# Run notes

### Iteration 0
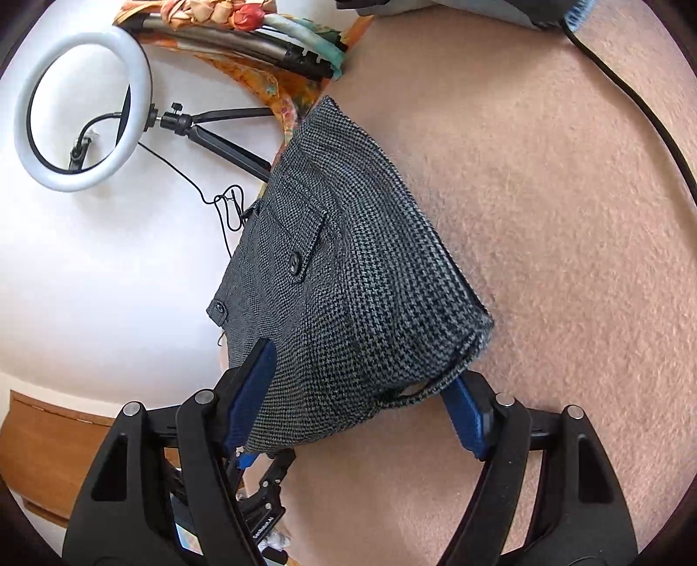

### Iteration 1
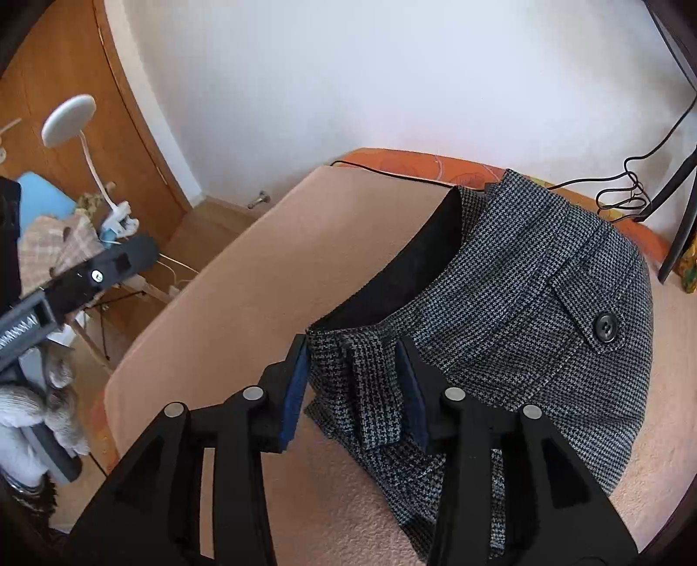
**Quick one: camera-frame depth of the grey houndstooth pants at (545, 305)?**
128 mm.

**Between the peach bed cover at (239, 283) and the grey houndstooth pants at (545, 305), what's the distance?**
284 mm.

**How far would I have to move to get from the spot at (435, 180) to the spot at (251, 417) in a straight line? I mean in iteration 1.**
350 mm.

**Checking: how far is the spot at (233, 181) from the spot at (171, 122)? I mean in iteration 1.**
528 mm.

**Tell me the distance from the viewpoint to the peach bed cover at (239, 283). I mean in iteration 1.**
282 mm.

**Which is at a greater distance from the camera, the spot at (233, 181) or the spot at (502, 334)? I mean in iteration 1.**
The spot at (233, 181).

